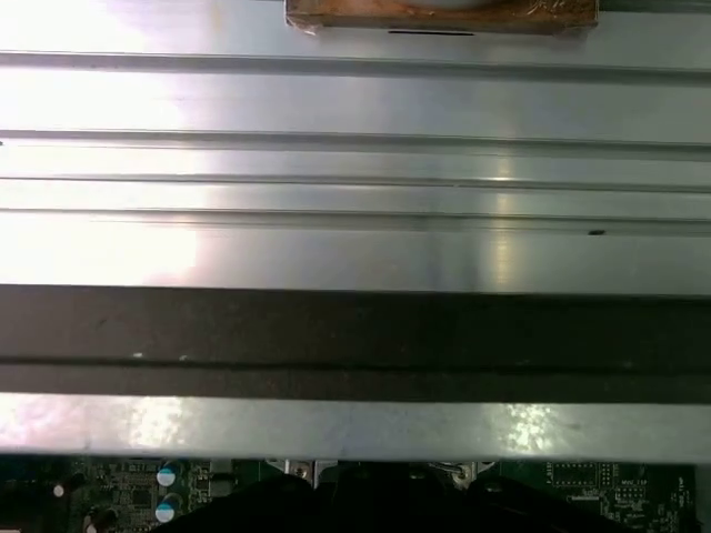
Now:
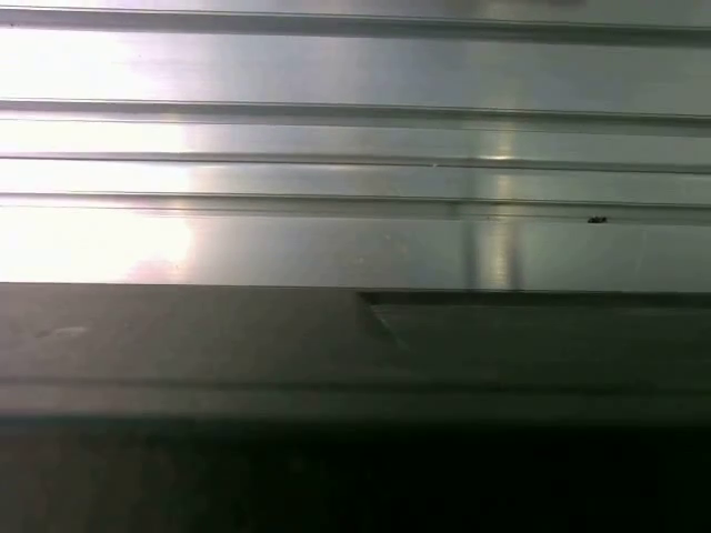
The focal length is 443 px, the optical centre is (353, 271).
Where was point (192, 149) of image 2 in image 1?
[238, 172]
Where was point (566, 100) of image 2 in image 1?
[559, 130]
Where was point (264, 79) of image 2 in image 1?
[301, 112]
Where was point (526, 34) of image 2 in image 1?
[524, 74]
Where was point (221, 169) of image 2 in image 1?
[262, 189]
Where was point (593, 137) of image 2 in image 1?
[584, 161]
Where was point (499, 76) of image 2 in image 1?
[502, 109]
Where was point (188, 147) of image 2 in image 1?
[234, 170]
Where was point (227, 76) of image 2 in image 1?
[268, 109]
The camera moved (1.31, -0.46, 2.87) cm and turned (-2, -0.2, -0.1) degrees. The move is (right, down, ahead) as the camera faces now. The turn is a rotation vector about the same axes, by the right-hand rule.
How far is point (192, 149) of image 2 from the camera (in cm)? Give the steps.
Same point in image 1: (238, 172)
Lens distortion: small
With the camera's turn undone = (238, 172) rotated by (2, 0.2, 0.1) degrees = (239, 156)
Parallax in x = 239 − 192 = 47 px
Pixels from centre = 239 − 353 = -114 px
Depth = (focal length × move right − pixels from centre × move ahead) ÷ parallax = (443 × 1.31 − (-114) × 2.87) ÷ 47 = (580.33 − (-327.18)) ÷ 47 = 907.51 ÷ 47 = 19.3 cm
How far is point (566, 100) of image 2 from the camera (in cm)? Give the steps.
Same point in image 1: (559, 130)
Lens distortion: small
With the camera's turn undone = (559, 130) rotated by (2, 0.2, 0.1) degrees = (564, 113)
Parallax in y = 113 − 100 = 13 px
Pixels from centre = 113 − 271 = -158 px
Depth = (focal length × move down − pixels from centre × move ahead) ÷ parallax = (443 × (-0.46) − (-158) × 2.87) ÷ 13 = (-203.78 − (-453.46)) ÷ 13 = 249.68 ÷ 13 = 19.2 cm
